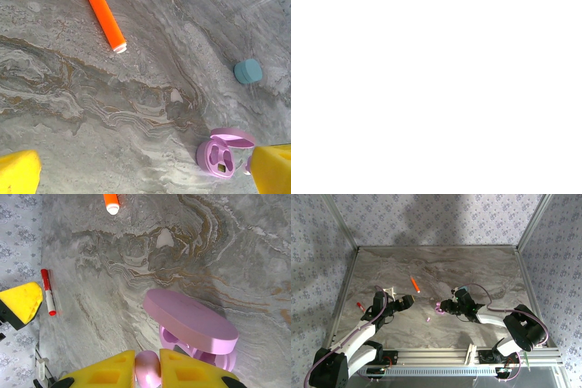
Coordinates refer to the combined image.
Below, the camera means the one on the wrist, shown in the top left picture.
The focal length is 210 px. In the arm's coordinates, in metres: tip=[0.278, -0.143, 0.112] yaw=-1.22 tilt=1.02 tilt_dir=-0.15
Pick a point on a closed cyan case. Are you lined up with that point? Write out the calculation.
Closed cyan case: at (248, 70)
Going straight down, the gripper lands at: (67, 163)
Error right in the picture ≈ 0.276 m
Error up in the picture ≈ 0.148 m
Picture right, in the arm's axes = (cos(yaw), sin(yaw)) = (cos(-1.22), sin(-1.22)) = (0.344, -0.939)
Picture up, in the arm's axes = (-sin(yaw), cos(yaw)) = (0.939, 0.344)
Move = error right × picture right + error up × picture up = 0.276 × (0.344, -0.939) + 0.148 × (0.939, 0.344) = (0.234, -0.208) m
Target = tip + move = (0.278, -0.143) + (0.234, -0.208) = (0.512, -0.351) m
Distance to move = √(0.234² + (-0.208)²) = 0.313 m
Lined up (within 0.02 m)? 0.313 ≥ 0.02, so no
